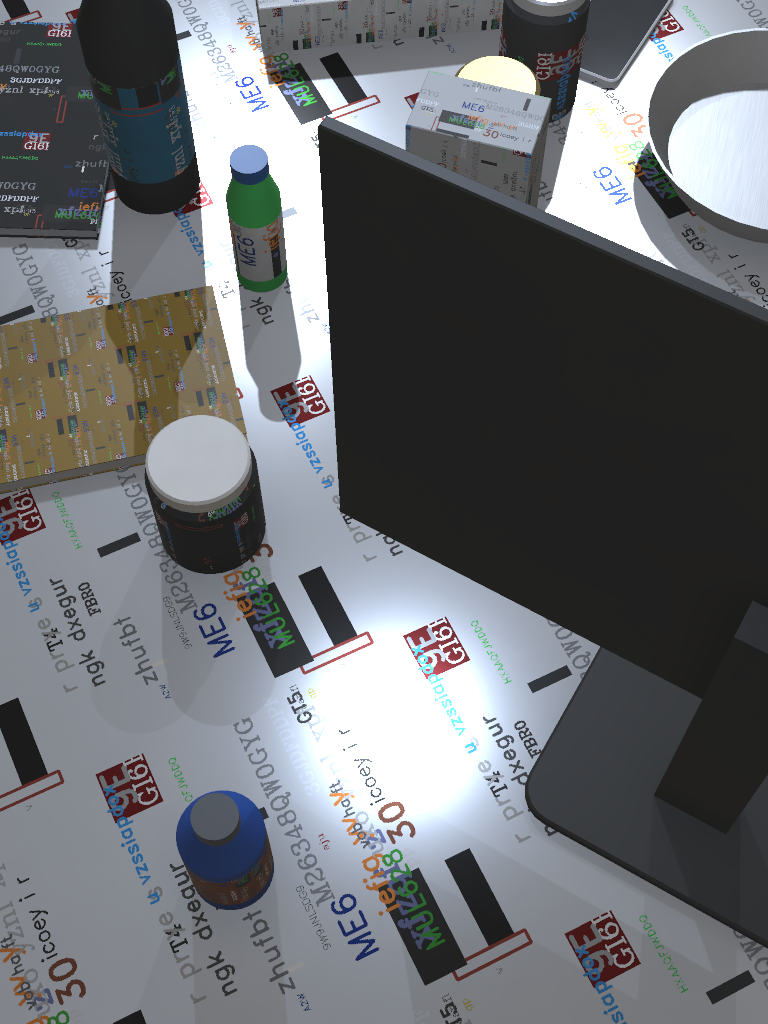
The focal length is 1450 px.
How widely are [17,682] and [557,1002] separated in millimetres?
446

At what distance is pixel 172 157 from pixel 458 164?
0.253m

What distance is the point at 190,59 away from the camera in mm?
1376

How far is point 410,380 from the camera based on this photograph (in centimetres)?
80.1

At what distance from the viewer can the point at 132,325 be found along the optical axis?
1.207 m

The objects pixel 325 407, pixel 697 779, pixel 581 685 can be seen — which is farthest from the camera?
pixel 325 407

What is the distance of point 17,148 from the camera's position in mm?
1305

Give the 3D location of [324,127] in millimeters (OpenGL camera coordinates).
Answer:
(-27, 176, -666)

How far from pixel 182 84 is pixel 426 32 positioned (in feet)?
0.984

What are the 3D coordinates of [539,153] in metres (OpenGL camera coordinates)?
(0.125, 0.288, -1.166)

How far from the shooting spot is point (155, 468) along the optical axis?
3.381 ft

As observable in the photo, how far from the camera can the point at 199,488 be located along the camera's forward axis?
102.3 cm

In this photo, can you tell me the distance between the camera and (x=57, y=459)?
1144 millimetres

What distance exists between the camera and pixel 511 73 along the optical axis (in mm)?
1215

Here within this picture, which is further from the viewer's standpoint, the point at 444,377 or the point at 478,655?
the point at 478,655

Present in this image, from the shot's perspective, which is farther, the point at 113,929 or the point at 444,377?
the point at 113,929

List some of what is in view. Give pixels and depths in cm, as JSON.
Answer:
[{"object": "bottle", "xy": [256, 221], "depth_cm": 116.2}]

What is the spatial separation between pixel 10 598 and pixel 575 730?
434mm
